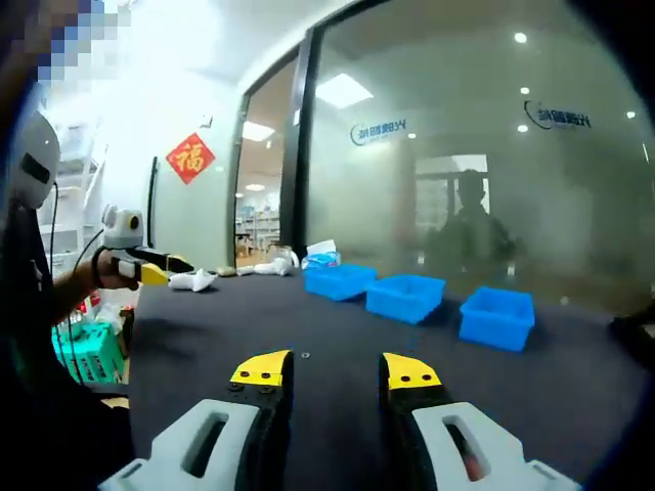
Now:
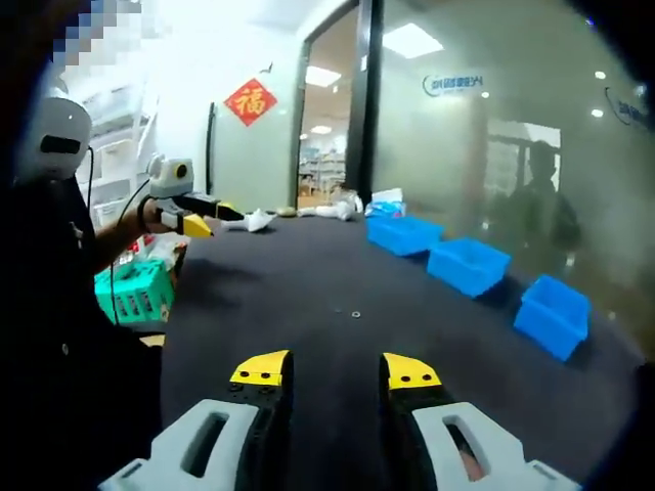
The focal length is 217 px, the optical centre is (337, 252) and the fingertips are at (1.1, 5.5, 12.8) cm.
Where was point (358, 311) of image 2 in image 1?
[307, 352]
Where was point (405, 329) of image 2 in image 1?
[356, 360]
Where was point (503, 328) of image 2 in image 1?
[449, 342]
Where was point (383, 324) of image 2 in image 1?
[334, 360]
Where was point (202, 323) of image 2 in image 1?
[161, 373]
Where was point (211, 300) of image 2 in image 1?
[167, 353]
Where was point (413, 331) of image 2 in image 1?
[364, 361]
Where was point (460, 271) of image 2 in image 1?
[398, 304]
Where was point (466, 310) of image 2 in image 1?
[409, 336]
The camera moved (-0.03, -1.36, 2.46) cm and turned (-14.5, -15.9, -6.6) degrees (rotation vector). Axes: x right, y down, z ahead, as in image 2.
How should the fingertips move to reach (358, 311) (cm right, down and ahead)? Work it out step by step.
In image 1: (307, 352)
Lens distortion: too large to triangulate
Depth ≈ 25.7 cm
Right of the camera ≈ 2.5 cm
Down from the camera ≈ 7.3 cm
Offset = (right, down, depth) - fingertips = (2.5, 7.3, 25.7) - (1.1, 5.5, 12.8) = (1.4, 1.8, 12.9) cm
Between the fingers? no
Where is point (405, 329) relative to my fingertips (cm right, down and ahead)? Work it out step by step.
In image 1: (356, 360)
Lens distortion: too large to triangulate
Depth ≈ 22.8 cm
Right of the camera ≈ 7.8 cm
Down from the camera ≈ 8.9 cm
Offset = (right, down, depth) - fingertips = (7.8, 8.9, 22.8) - (1.1, 5.5, 12.8) = (6.7, 3.4, 10.0) cm
Between the fingers? no
